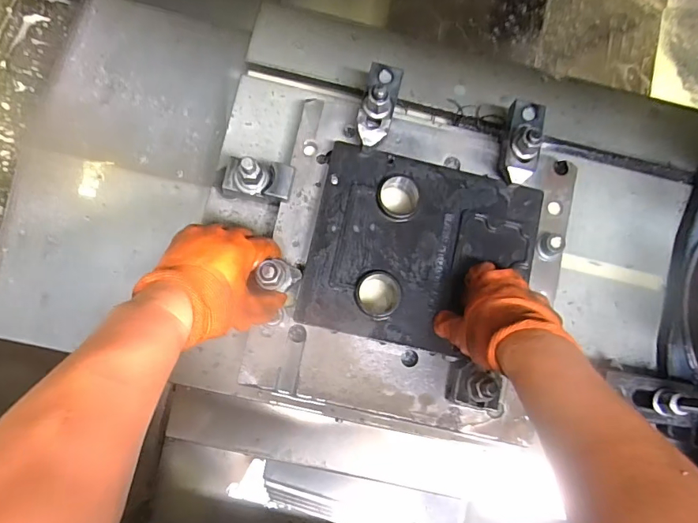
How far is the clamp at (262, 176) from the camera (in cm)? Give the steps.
Edges: (224, 172), (291, 185)
Actual size ≈ 7.9 cm
Size in pixels = √((291 − 224)² + (185 − 172)²) = 68 px
Focal length ≈ 440 px
Distance from the camera = focal length × actual size ÷ size in pixels = 440 × 7.9 ÷ 68 = 51.1 cm
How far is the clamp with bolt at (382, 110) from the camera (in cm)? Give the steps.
Edges: (387, 65), (366, 147)
Actual size ≈ 9.3 cm
Size in pixels = √((387 − 366)² + (147 − 65)²) = 85 px
Distance from the camera = focal length × actual size ÷ size in pixels = 440 × 9.3 ÷ 85 = 48.1 cm
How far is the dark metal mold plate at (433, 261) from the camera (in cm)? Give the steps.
Edges: (314, 226), (529, 274)
Actual size ≈ 25.0 cm
Size in pixels = √((529 − 314)² + (274 − 226)²) = 220 px
Distance from the camera = focal length × actual size ÷ size in pixels = 440 × 25.0 ÷ 220 = 50.0 cm
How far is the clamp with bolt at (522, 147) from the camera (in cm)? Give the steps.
Edges: (531, 102), (513, 184)
Actual size ≈ 9.5 cm
Size in pixels = √((531 − 513)² + (184 − 102)²) = 84 px
Distance from the camera = focal length × actual size ÷ size in pixels = 440 × 9.5 ÷ 84 = 49.8 cm
